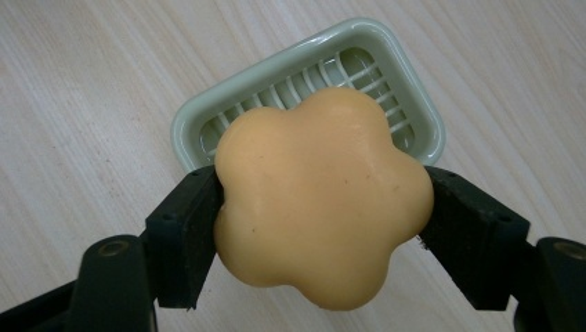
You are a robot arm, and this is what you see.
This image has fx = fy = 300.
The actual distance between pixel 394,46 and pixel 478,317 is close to seventeen centimetres.
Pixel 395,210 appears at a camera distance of seven centimetres.
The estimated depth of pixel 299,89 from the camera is sixteen centimetres.
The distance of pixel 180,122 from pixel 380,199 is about ten centimetres.
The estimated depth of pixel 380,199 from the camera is seven centimetres.
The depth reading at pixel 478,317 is eighteen centimetres.
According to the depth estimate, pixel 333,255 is seven centimetres from the camera.
